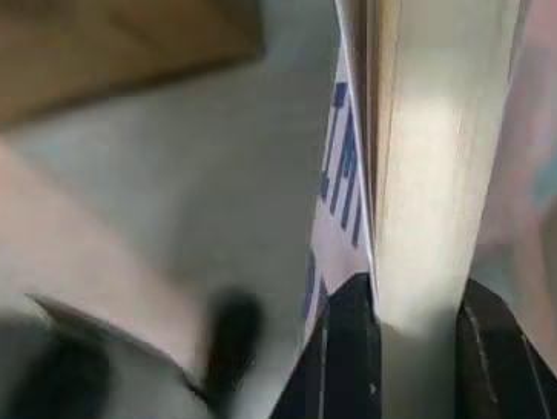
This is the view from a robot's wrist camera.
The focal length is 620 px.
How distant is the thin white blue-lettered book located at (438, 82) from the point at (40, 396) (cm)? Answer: 37.2 cm
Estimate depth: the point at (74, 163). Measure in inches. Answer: 36.4 in
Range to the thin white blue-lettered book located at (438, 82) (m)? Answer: 0.074 m
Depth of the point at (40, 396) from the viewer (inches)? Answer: 15.2 in
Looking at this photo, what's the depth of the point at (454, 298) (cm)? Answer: 8.3 cm
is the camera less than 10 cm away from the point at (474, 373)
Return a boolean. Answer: True
